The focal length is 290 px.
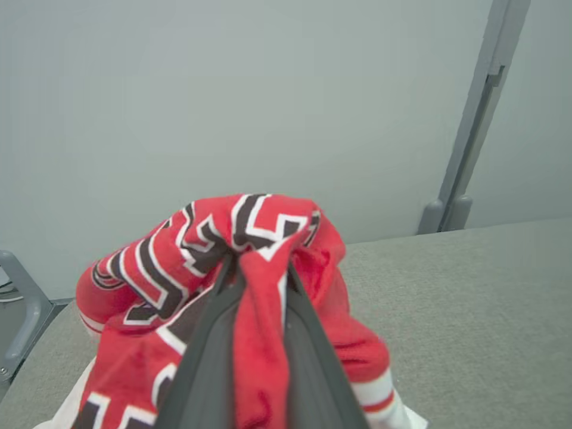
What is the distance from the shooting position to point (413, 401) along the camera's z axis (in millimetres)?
201

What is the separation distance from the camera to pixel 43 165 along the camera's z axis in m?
0.52

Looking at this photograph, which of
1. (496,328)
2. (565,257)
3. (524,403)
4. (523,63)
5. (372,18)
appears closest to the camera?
(524,403)

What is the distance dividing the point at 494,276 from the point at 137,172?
57.4 cm

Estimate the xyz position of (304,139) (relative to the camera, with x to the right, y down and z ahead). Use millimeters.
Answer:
(35, -141, 559)

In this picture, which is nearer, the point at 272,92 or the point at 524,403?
the point at 524,403

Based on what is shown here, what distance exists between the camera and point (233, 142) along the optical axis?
545 millimetres

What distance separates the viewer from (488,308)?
0.867 feet

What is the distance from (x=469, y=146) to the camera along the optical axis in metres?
0.62

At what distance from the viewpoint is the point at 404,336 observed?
24.4 centimetres

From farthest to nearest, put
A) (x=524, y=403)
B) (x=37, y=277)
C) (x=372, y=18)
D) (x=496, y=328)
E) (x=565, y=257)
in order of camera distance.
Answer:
(x=37, y=277) → (x=372, y=18) → (x=565, y=257) → (x=496, y=328) → (x=524, y=403)

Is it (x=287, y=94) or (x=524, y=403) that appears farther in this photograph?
(x=287, y=94)

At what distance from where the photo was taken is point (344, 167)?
0.60 m

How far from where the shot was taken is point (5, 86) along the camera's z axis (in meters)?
0.44

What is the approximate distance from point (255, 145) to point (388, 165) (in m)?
0.27

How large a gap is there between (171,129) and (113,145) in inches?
4.48

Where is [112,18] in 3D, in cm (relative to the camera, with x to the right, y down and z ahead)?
(-25.7, -29.2, 41.6)

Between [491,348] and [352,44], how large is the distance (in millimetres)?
460

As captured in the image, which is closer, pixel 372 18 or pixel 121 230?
pixel 372 18

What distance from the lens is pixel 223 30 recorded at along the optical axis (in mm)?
448

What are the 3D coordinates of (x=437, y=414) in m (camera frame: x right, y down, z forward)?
(0.102, 0.135, 0.192)

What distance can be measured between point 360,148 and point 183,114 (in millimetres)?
337

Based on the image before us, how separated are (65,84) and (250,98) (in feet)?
1.00
